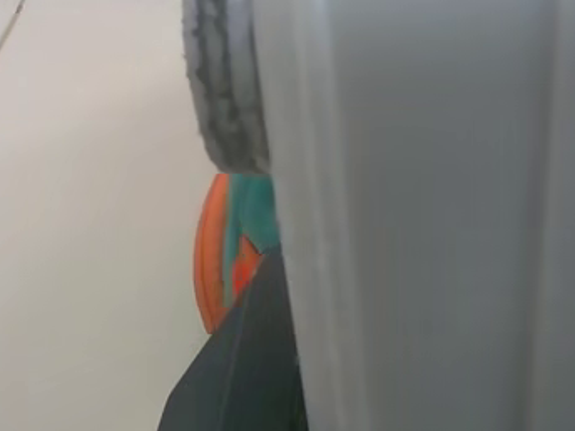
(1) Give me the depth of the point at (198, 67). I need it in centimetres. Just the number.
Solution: 6.3
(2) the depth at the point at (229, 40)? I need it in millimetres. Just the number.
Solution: 62
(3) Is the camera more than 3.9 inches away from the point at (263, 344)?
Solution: No
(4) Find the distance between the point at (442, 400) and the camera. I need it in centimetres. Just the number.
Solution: 5.6
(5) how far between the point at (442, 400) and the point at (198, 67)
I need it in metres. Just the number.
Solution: 0.038
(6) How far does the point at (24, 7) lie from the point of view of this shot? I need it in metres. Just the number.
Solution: 0.584
